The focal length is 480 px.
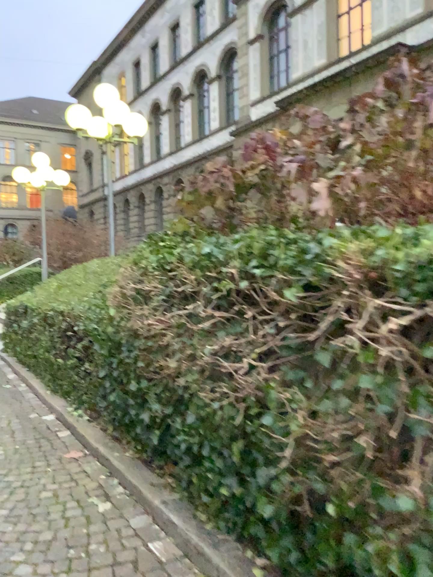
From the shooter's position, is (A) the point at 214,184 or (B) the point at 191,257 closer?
(B) the point at 191,257

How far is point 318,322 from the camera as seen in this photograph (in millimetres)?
1896

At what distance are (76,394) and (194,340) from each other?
2.28 m

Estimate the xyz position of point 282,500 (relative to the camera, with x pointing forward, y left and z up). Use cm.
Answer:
(201, -28, -92)

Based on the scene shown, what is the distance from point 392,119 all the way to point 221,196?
1.29 m

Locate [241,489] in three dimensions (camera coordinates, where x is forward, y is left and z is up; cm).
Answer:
(225, -12, -97)

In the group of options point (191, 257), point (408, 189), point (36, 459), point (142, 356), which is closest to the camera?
point (408, 189)

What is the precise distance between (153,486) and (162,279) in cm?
130

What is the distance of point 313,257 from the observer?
1969 mm

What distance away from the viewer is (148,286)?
3.26 meters

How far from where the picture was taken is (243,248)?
2510 millimetres

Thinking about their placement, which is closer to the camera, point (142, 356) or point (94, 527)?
point (94, 527)

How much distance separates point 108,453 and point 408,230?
2707 millimetres

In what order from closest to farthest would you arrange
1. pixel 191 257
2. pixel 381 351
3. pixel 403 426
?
pixel 381 351 → pixel 403 426 → pixel 191 257

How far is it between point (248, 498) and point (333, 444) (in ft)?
2.09

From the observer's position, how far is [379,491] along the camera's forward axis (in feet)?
5.15

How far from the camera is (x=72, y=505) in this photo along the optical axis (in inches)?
113

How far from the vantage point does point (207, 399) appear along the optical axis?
2.49 m

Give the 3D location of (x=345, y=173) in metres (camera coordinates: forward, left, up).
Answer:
(2.79, -0.76, 0.64)

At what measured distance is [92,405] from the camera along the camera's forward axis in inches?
169

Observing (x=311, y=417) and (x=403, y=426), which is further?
(x=311, y=417)

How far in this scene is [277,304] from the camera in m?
2.34

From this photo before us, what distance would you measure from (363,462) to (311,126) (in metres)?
2.47
